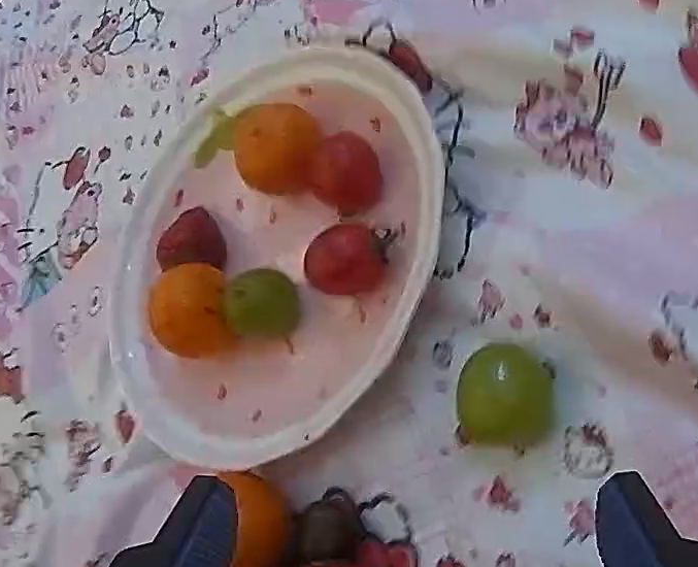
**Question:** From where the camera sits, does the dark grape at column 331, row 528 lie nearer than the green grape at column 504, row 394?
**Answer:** no

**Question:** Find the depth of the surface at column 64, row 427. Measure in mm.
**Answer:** 368 millimetres.

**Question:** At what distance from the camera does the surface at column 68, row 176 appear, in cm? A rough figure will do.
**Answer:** 44 centimetres, roughly.

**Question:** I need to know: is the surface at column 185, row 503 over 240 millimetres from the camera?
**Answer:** no

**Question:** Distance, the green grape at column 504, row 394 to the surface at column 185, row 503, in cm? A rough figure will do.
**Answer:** My estimate is 11 centimetres.

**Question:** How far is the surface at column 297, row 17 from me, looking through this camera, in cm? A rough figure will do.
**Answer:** Somewhere near 32 centimetres.

